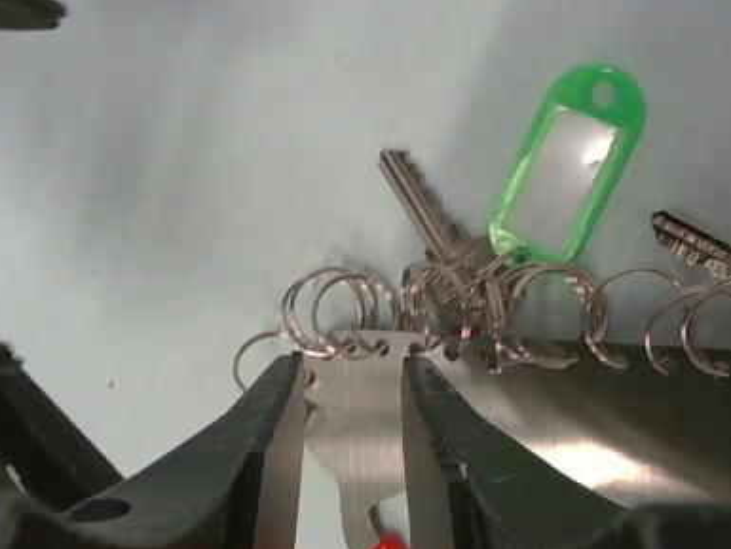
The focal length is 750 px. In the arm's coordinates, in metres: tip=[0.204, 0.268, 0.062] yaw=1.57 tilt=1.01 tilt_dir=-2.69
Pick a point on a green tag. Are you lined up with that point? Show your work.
Green tag: pixel (587, 124)
Where the gripper would land if it went straight down: (453, 354)
Offset right in the image ≈ 0.033 m
Offset up in the image ≈ 0.053 m
Image right, in the arm's axes = (cos(yaw), sin(yaw)) = (cos(1.57), sin(1.57)) = (0.001, 1.000)
Image up, in the arm's axes = (-sin(yaw), cos(yaw)) = (-1.000, 0.001)
Move = offset right * image right + offset up * image up = 0.033 * (0.001, 1.000) + 0.053 * (-1.000, 0.001) = (-0.053, 0.033) m
Target = tip + move = (0.204, 0.268) + (-0.053, 0.033) = (0.151, 0.301) m
Distance to move = sqrt((-0.053)^2 + 0.033^2) = 0.062 m
Lined up (within 0.02 m)? 0.062 >= 0.02, so no
